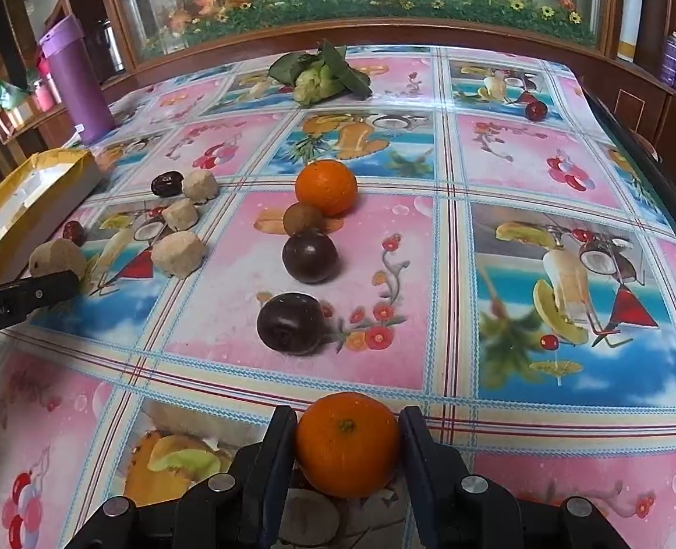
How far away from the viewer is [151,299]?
0.600 ft

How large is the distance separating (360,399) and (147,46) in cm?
163.9

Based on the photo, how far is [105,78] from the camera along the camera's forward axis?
120.7cm

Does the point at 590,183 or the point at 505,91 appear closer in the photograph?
the point at 590,183

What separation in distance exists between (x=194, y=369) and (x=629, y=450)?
0.20m

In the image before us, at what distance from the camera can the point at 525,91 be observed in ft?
1.11

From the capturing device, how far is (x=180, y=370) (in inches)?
5.89

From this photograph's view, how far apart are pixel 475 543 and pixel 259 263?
16.5cm

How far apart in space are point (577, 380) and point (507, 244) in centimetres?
8.4

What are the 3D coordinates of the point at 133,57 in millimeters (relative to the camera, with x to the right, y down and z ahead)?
(-843, -943, 1116)

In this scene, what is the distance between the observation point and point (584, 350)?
0.13 m

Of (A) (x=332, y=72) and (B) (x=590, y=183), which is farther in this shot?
(A) (x=332, y=72)

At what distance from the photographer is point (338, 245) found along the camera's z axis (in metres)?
0.19

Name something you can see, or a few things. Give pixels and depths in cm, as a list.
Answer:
- orange [347,444]: 9.4 cm

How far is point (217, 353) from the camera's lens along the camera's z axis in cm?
15.4

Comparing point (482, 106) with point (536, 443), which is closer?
point (536, 443)

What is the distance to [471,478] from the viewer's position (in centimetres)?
7.1

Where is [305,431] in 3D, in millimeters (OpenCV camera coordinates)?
(-10, 47, 100)
